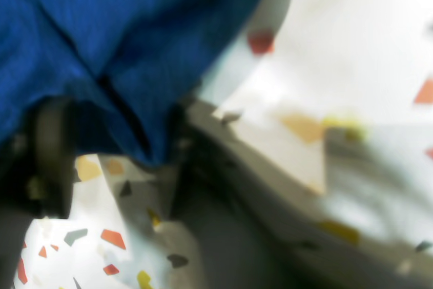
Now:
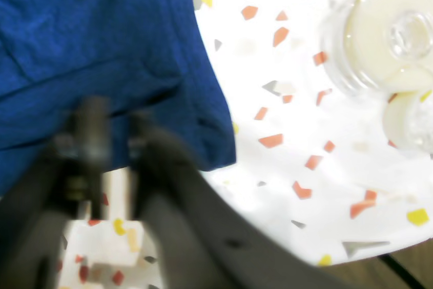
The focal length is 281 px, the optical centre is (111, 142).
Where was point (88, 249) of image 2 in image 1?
out of view
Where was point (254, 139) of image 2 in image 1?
[420, 150]
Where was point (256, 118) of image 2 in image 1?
[425, 99]
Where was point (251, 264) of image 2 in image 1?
on the gripper
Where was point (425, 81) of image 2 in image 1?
out of view
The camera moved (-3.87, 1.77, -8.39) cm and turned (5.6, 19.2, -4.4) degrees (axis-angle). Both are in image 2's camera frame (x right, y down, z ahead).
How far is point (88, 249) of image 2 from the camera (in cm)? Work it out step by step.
Match in image 1: out of view, so can't triangulate
Depth by eye ≈ 21.0 cm
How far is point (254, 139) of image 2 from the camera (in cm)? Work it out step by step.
Match in image 1: (420, 150)
Lens distortion: too large to triangulate
Depth by eye ≈ 18.0 cm
